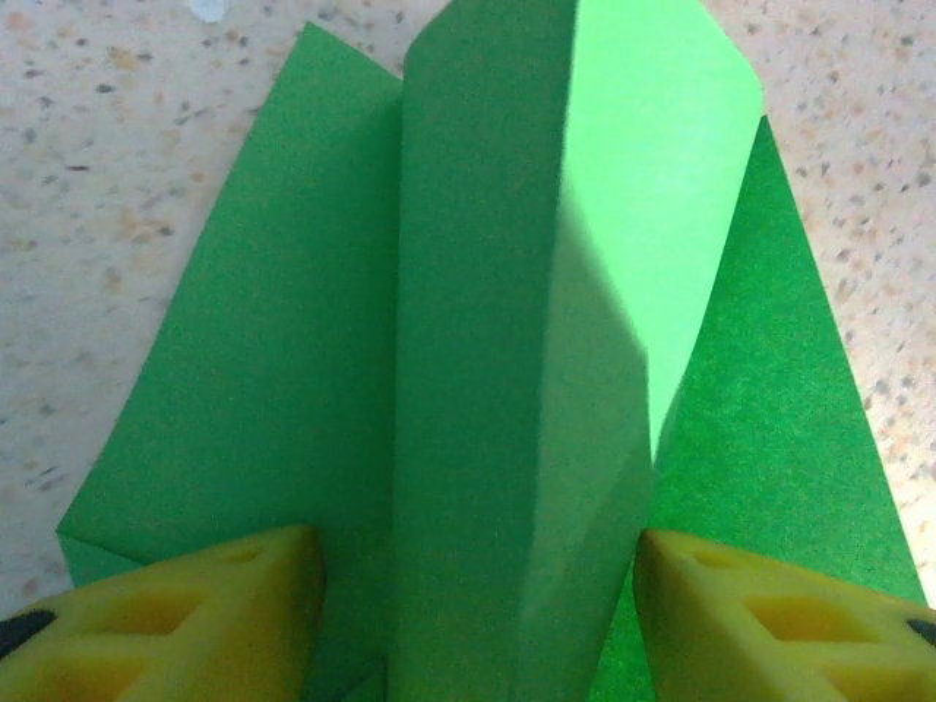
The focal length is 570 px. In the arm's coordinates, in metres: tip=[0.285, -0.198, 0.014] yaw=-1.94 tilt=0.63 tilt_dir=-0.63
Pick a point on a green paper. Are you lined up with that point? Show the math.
Green paper: at (771, 471)
Going straight down, the gripper lands at: (475, 559)
Error right in the picture ≈ 0.047 m
Error up in the picture ≈ 0.015 m
Picture right, in the arm's axes = (cos(yaw), sin(yaw)) = (cos(-1.94), sin(-1.94)) = (-0.361, -0.933)
Picture up, in the arm's axes = (-sin(yaw), cos(yaw)) = (0.933, -0.361)
Move = error right × picture right + error up × picture up = 0.047 × (-0.361, -0.933) + 0.015 × (0.933, -0.361) = (-0.003, -0.049) m
New position = tip + move = (0.285, -0.198) + (-0.003, -0.049) = (0.282, -0.247) m
Length of the move = √((-0.003)² + (-0.049)²) = 0.049 m
Lined up (within 0.02 m)? 0.049 ≥ 0.02, so no
